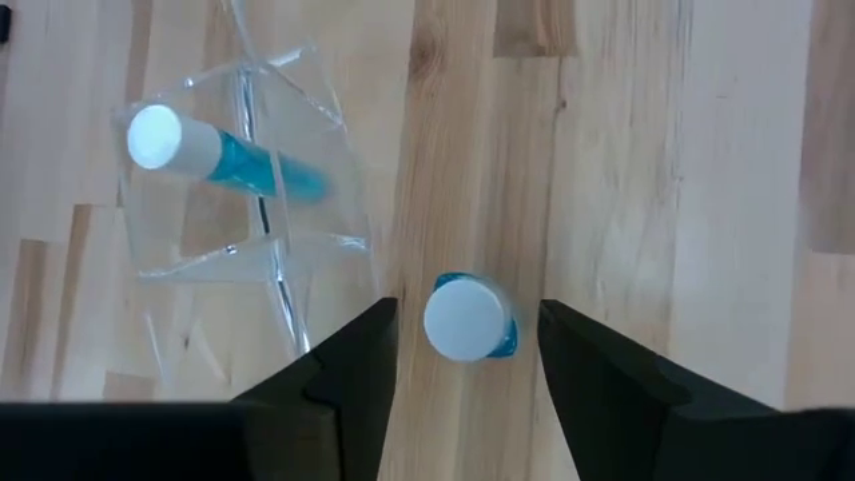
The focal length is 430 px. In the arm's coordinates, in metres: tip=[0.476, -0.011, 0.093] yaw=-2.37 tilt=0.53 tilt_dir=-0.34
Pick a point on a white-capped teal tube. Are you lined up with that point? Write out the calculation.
White-capped teal tube: pixel (466, 321)
Going straight down, the gripper lands at: (472, 312)
Error right in the image ≈ -0.002 m
Error up in the image ≈ -0.002 m
Image right, in the arm's axes = (cos(yaw), sin(yaw)) = (cos(-2.37), sin(-2.37)) = (-0.717, -0.697)
Image up, in the arm's axes = (-sin(yaw), cos(yaw)) = (0.697, -0.717)
Move = error right × image right + error up × image up = -0.002 × (-0.717, -0.697) + (-0.002) × (0.697, -0.717) = (0.000, 0.003) m
New position = tip + move = (0.476, -0.011) + (0.000, 0.003) = (0.476, -0.008) m
Distance to move = √(0.000² + 0.003²) = 0.003 m
Lined up (within 0.02 m)? 0.003 < 0.02, so yes
